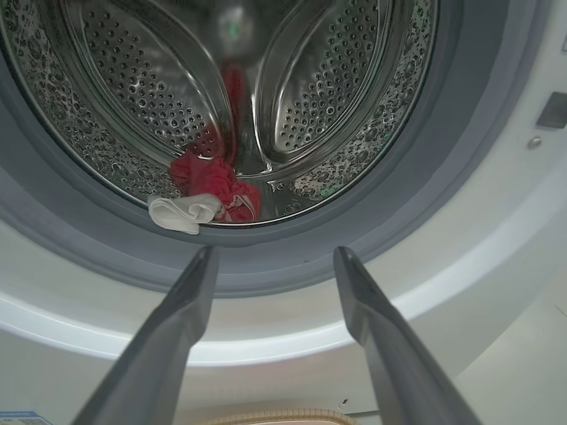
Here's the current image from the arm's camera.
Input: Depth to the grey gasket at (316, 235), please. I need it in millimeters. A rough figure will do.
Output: 222 millimetres.
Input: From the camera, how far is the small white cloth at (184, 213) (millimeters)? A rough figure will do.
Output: 241 millimetres.
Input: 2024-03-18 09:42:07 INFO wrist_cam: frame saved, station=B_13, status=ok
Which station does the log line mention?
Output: B_13
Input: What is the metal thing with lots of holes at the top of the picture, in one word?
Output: Drum
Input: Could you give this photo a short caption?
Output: Gripper reaching toward laundry in a drum
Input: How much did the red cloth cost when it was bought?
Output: I can't tell what the red cloth cost from a photo.
